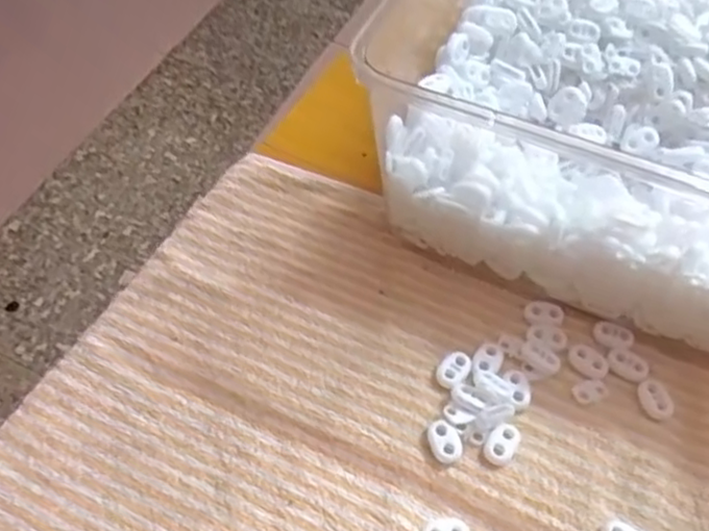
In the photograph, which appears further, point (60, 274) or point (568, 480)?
point (60, 274)

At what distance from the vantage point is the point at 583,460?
0.365 meters

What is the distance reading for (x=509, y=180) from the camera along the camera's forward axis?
0.381m

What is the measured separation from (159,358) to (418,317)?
146 millimetres

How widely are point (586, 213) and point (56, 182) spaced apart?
975mm

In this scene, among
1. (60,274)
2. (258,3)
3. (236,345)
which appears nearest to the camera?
(236,345)

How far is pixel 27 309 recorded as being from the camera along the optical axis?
0.999 m

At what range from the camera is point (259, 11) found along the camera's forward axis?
4.561 ft

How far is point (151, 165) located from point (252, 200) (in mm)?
768

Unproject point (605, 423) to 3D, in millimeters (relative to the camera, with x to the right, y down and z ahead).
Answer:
(132, 83, 377)

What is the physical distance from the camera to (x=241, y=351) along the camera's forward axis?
1.294ft

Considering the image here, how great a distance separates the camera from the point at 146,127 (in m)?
1.203

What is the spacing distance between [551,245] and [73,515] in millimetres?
270

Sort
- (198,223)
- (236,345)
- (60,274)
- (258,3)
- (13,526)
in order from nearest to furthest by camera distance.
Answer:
(13,526)
(236,345)
(198,223)
(60,274)
(258,3)

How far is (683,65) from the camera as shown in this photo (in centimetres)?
42.7

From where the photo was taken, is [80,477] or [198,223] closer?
[80,477]

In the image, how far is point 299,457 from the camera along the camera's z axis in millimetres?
360

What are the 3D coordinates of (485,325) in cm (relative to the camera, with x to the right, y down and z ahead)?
(7.4, 3.4, 40.7)

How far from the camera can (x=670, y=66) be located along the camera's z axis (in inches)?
16.86

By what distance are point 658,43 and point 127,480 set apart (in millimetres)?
389

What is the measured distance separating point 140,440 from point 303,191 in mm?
185

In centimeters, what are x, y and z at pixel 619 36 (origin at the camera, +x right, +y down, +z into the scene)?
(16.2, -14.0, 43.8)

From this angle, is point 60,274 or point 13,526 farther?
point 60,274
